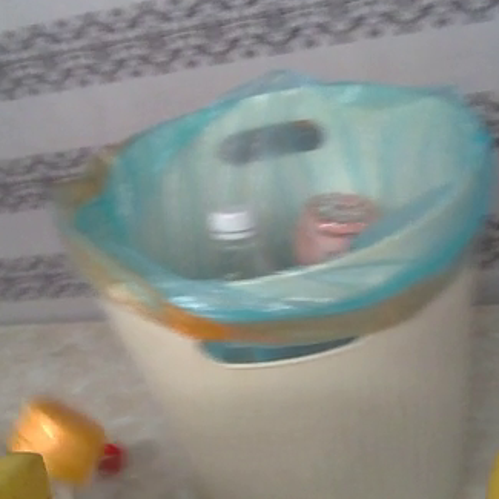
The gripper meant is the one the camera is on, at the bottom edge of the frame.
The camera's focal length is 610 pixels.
Operator: How far would my fingertips travel in a straight line to get to the blue-green bag at [403, 185]?
Robot: 15.1 in.
Operator: In this picture, the bin at [310, 462] is left of the gripper or right?
Robot: Right.
Operator: What's the camera depth reading for the bin at [310, 462]?
Robot: 14.1 in.
